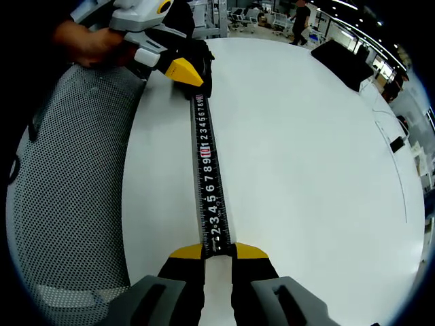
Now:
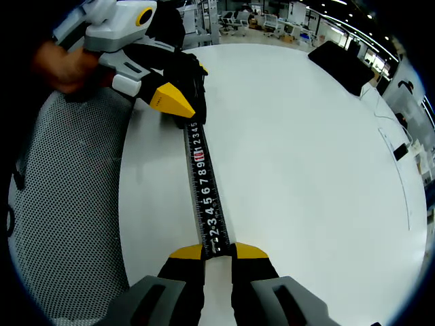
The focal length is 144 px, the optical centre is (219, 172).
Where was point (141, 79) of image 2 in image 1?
[160, 53]
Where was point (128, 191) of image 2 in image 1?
[134, 152]
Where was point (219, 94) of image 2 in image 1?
[225, 77]
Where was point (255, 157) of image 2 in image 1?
[252, 127]
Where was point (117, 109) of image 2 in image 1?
[131, 86]
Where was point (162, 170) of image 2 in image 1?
[168, 133]
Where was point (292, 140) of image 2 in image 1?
[287, 118]
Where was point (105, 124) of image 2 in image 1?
[119, 98]
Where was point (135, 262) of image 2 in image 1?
[131, 218]
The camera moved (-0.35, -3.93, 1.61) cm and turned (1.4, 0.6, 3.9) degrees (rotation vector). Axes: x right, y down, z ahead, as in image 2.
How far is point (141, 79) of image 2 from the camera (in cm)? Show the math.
Same point in image 1: (160, 53)
Lens distortion: too large to triangulate
Depth ~ 10.9 cm
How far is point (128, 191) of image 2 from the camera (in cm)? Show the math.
Same point in image 1: (134, 152)
Lens distortion: too large to triangulate
Depth ~ 15.2 cm
